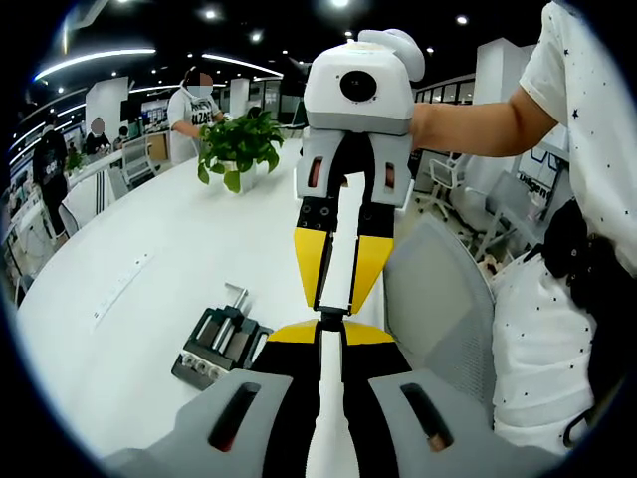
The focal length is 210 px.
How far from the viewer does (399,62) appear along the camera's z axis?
9.4cm

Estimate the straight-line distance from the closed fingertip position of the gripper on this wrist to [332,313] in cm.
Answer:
1.1

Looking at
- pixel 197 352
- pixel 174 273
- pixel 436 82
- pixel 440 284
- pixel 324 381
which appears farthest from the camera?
pixel 436 82

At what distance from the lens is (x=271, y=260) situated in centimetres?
47.4

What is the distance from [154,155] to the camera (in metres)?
2.822

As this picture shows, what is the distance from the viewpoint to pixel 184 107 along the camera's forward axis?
103.6 centimetres

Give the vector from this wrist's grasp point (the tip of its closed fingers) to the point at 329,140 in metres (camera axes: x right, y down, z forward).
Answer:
(0.000, -0.127, 0.034)

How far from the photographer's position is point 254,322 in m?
0.309

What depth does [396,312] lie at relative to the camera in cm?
37.1

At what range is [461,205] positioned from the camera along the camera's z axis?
195.6 centimetres

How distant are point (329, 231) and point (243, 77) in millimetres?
6463

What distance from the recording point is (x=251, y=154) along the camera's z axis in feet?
2.163

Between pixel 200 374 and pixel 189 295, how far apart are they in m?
0.202

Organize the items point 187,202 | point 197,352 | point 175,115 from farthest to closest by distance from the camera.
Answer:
point 175,115 > point 187,202 > point 197,352

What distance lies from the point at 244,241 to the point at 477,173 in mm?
2545

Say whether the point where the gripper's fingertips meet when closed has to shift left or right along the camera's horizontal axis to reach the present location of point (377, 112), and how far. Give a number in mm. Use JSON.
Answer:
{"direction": "right", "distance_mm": 32}

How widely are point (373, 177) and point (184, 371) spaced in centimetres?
32.9

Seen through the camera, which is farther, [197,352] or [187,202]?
[187,202]

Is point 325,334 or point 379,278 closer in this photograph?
point 325,334

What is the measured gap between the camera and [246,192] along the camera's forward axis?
2.474 feet

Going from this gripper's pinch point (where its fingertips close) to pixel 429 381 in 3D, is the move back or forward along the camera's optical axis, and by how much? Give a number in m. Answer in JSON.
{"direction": "back", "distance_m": 0.066}

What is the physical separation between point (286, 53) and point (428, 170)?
4.370 m

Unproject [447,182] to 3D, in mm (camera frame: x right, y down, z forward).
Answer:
(1331, -535, 1980)

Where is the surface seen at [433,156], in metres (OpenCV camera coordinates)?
(1.466, -1.016, 2.460)

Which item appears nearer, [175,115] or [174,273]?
[174,273]

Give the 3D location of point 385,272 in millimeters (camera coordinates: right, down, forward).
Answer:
(141, 95, 473)

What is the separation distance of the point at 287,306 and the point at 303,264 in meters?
0.280
